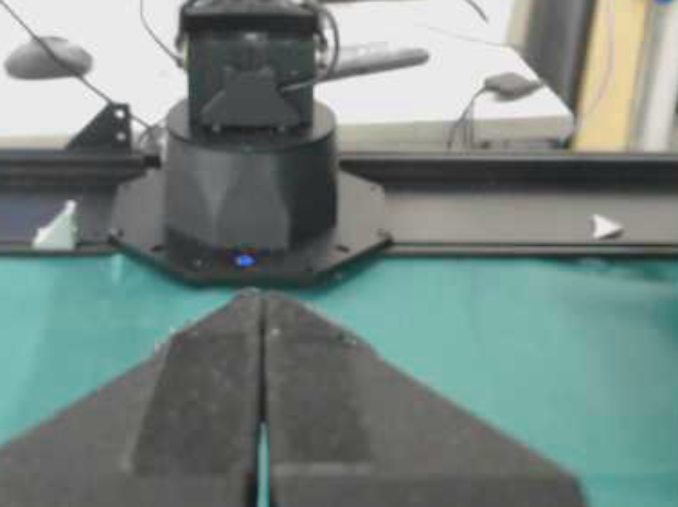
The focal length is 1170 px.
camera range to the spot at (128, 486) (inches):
3.6
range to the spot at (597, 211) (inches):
36.4
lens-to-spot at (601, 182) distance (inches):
38.4
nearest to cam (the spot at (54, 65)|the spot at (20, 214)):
spot at (20, 214)
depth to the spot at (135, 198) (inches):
34.5
